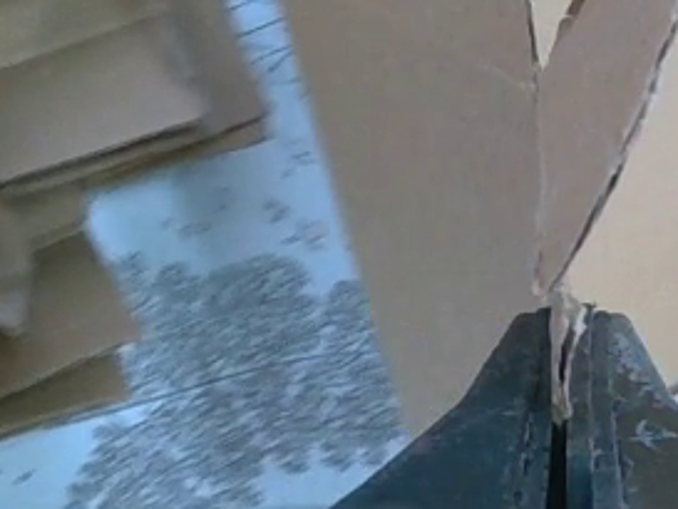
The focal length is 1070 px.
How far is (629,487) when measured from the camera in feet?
0.265

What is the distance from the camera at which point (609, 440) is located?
0.299 ft

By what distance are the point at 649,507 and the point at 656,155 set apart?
0.693 feet

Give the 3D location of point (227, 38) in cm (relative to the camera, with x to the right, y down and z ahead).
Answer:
(-3.2, -6.6, 34.1)

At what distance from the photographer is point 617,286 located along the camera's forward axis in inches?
11.49

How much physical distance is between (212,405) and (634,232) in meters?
0.134

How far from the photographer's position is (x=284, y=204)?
13.75 inches

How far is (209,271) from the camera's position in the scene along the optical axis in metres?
0.341

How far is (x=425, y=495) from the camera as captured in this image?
0.083 metres

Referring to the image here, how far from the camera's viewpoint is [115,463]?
12.73 inches

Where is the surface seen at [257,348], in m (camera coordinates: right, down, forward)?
(-0.022, 0.028, 0.336)

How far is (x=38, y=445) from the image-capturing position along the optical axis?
323 mm

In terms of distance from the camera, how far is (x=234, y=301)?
0.339 meters

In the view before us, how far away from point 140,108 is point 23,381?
7.4 cm

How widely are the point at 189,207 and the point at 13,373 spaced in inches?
3.48

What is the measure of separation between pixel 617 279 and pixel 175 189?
0.140 meters

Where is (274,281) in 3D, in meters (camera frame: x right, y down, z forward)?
(-0.018, 0.008, 0.343)
